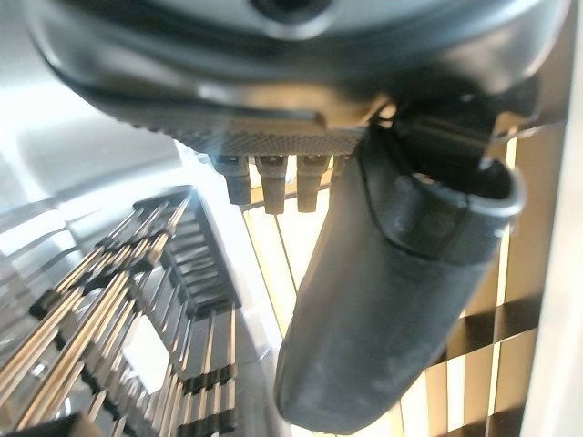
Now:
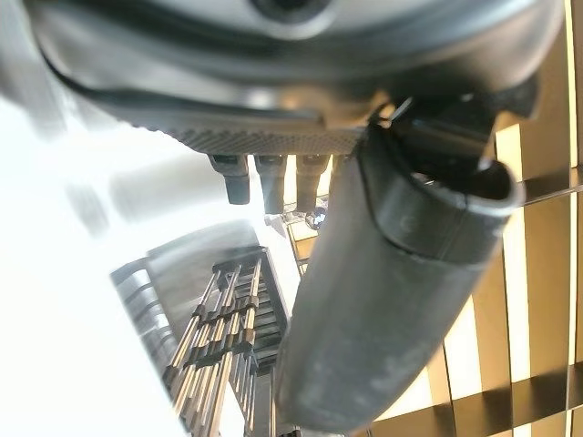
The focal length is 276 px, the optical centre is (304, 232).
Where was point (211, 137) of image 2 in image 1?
on the gripper
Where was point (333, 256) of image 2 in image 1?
on the gripper
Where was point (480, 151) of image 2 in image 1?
on the gripper
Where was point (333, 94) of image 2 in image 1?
on the gripper
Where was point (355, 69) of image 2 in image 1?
on the gripper
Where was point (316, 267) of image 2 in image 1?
on the gripper
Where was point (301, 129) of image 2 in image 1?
on the gripper
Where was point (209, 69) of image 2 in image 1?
on the gripper
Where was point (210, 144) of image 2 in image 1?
on the gripper
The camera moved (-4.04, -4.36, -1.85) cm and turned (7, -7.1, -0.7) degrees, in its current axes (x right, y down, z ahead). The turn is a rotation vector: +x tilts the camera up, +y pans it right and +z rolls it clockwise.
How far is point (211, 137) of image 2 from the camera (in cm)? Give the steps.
Same point in image 1: it moves with the camera, so can't triangulate
Depth by eye ≈ 7.2 cm
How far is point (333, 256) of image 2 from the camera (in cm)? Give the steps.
Same point in image 1: it moves with the camera, so can't triangulate
Depth by eye ≈ 6.2 cm
